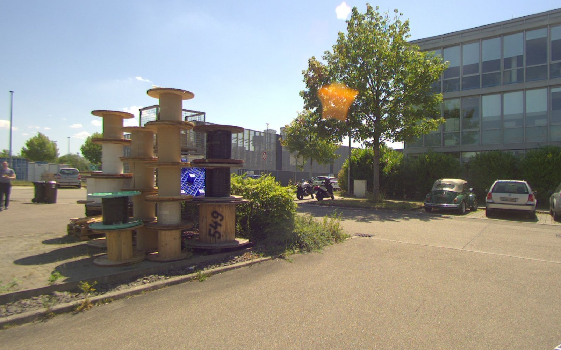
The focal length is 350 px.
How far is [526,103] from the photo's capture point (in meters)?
21.1

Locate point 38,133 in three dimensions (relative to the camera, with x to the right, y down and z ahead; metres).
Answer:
(-50.99, -8.47, 74.46)

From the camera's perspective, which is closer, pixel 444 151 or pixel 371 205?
pixel 371 205

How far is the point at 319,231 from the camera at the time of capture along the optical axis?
25.8 ft

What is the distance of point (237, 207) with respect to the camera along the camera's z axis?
7815 millimetres

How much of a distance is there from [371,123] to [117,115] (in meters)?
13.3

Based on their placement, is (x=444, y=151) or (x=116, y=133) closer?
(x=116, y=133)

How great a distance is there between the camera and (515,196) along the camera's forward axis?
508 inches

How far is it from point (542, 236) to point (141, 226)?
33.1 feet

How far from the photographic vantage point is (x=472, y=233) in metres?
9.49

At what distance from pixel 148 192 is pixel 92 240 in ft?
5.76

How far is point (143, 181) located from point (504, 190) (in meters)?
13.1

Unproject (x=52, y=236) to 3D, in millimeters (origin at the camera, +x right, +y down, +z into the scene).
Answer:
(-5042, 1314, 7804)

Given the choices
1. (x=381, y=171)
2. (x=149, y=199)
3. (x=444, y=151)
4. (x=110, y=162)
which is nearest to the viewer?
(x=149, y=199)

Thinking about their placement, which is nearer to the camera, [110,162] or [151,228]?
[151,228]

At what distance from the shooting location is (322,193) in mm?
19423

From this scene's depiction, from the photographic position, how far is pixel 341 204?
16.5 m

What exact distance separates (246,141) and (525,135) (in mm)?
41376

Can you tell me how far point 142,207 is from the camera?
651 cm

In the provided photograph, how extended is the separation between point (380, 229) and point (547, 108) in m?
17.9

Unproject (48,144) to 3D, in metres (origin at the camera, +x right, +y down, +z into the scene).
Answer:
(-49.20, -6.21, 74.75)

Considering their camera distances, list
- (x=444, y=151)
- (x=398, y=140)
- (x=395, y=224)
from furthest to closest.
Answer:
(x=444, y=151)
(x=398, y=140)
(x=395, y=224)

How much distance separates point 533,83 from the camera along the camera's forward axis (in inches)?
819
